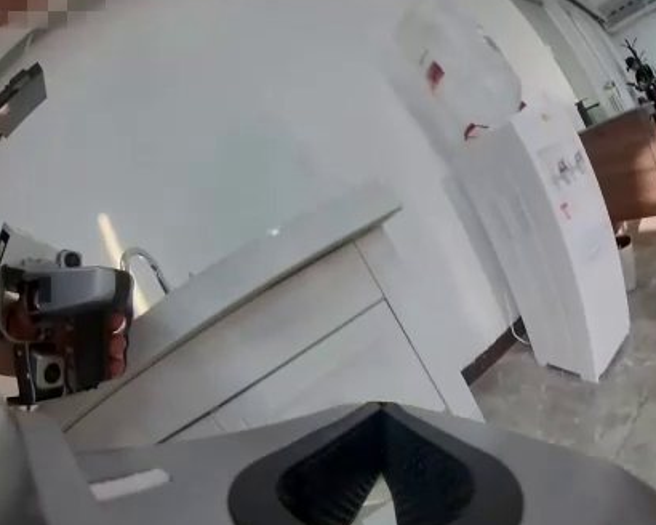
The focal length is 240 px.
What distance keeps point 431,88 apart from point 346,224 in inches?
27.91

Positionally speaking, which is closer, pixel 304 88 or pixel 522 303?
pixel 522 303

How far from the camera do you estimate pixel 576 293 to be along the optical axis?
17.26 inches

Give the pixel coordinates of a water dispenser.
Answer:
(538,231)

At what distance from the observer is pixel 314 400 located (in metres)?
0.316

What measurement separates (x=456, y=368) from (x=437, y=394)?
0.056 metres

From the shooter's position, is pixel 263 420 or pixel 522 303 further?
pixel 522 303

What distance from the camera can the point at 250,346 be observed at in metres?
0.313

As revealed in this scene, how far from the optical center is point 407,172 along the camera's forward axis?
868mm

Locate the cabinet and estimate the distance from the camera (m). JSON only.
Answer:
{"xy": [282, 336], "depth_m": 0.319}

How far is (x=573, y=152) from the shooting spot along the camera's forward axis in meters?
0.442

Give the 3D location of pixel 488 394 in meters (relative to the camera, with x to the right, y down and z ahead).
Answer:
(0.626, 0.534, 0.738)

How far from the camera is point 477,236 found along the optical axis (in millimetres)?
874

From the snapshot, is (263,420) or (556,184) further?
(556,184)

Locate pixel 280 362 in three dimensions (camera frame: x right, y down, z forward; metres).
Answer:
(-0.067, 0.133, 0.315)

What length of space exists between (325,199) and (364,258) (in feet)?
1.762

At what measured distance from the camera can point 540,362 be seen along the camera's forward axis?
2.210 ft

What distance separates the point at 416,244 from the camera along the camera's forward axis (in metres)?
0.856

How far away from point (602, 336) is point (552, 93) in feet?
5.858
